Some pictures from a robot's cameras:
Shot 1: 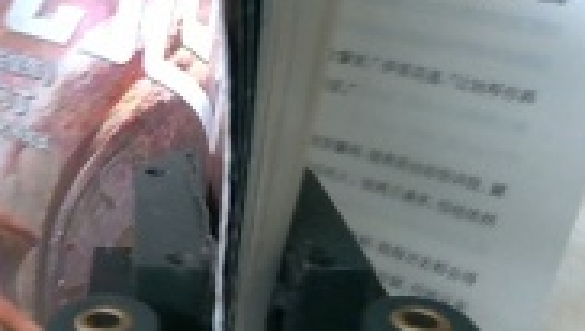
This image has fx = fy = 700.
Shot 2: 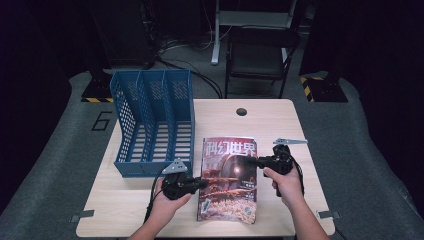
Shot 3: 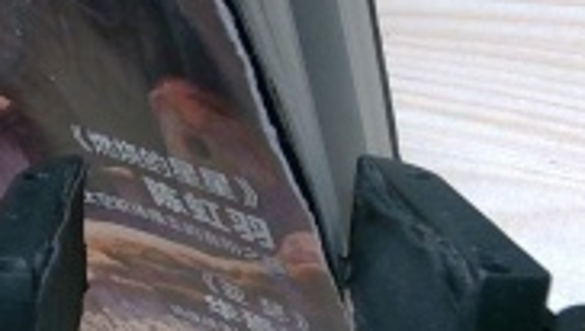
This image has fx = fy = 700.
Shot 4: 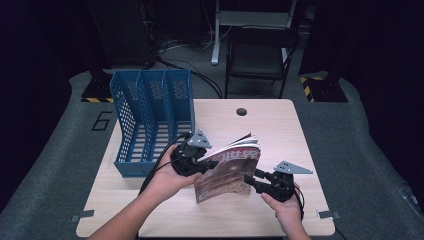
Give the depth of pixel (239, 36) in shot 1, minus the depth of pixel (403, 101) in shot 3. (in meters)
-0.222 m
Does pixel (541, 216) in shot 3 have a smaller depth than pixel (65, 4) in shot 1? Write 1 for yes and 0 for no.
0
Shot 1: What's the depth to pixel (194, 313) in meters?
0.077 m
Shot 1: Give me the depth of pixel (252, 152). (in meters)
0.075 m
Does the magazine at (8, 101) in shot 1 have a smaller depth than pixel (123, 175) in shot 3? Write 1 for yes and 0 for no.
0
